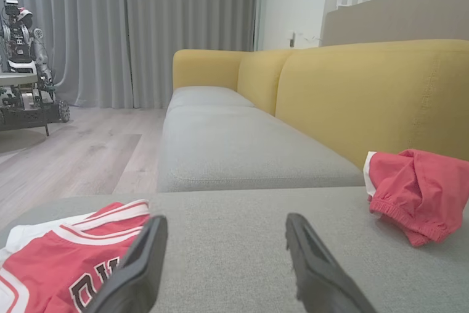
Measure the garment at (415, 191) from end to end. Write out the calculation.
Physical size ≈ 12.0 cm
Edge pixels: (405, 234), (425, 151)
Size in pixels = √((425 - 405)² + (234 - 151)²) = 85 px
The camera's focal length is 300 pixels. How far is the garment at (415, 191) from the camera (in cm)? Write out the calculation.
Distance from the camera = focal length · physical size / size in pixels = 300 · 12.0 / 85 = 42.4 cm
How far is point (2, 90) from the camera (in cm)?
243.9
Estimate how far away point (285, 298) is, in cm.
30.8
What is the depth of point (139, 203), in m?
0.407
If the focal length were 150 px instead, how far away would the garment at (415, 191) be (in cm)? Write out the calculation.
Distance from the camera = focal length · physical size / size in pixels = 150 · 12.0 / 85 = 21.2 cm
